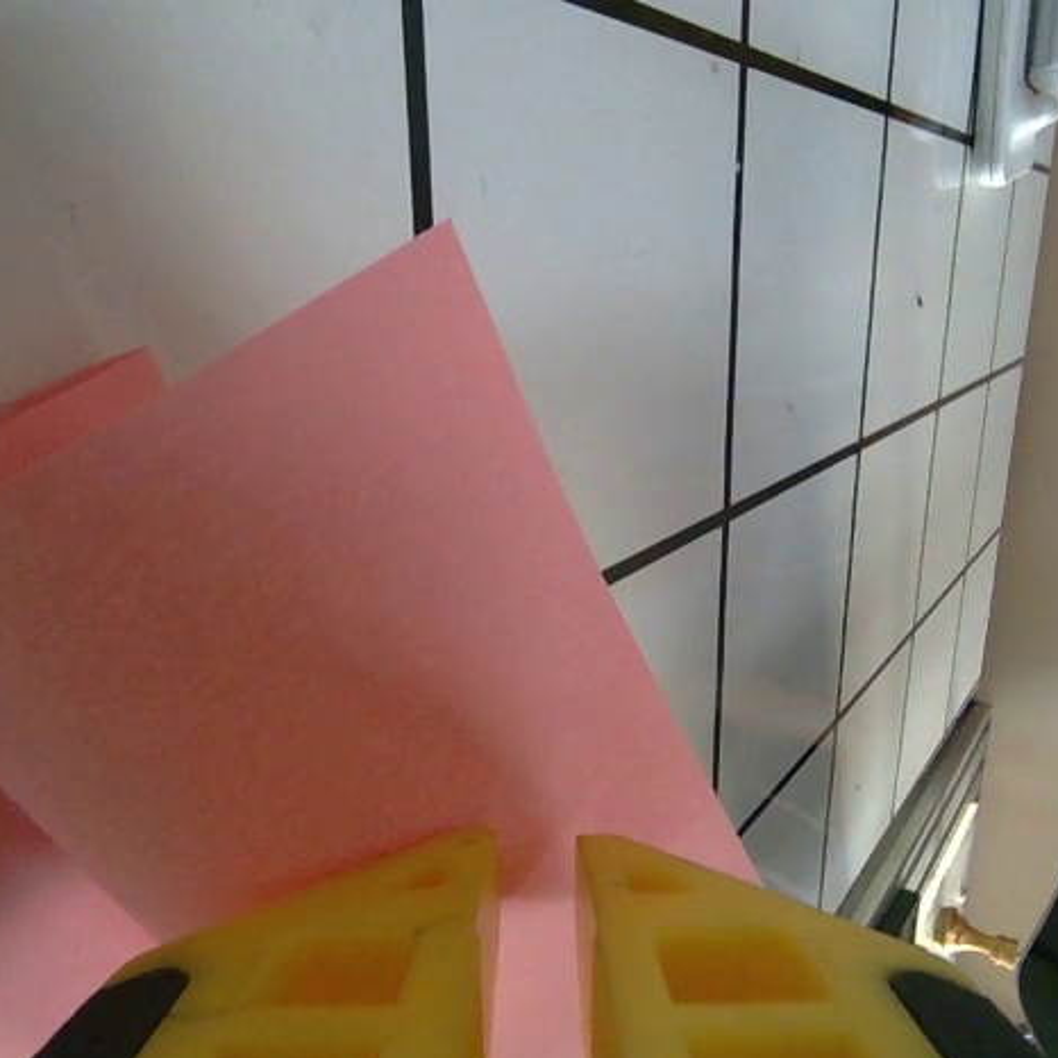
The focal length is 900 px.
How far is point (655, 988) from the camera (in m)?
0.062
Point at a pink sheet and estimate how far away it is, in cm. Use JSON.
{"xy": [280, 625], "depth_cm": 7.8}
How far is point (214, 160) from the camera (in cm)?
9.7
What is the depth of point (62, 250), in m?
0.086
